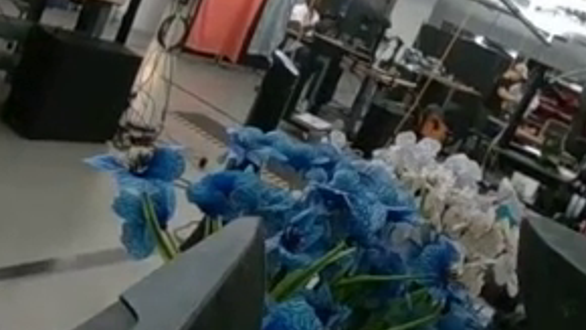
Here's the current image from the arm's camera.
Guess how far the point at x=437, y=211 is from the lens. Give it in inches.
16.7in

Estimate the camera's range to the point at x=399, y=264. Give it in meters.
0.319m

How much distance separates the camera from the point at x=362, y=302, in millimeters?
332mm

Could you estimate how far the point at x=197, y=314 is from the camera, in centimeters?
7.1cm

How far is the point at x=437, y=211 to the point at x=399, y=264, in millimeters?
116mm

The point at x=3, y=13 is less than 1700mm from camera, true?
no

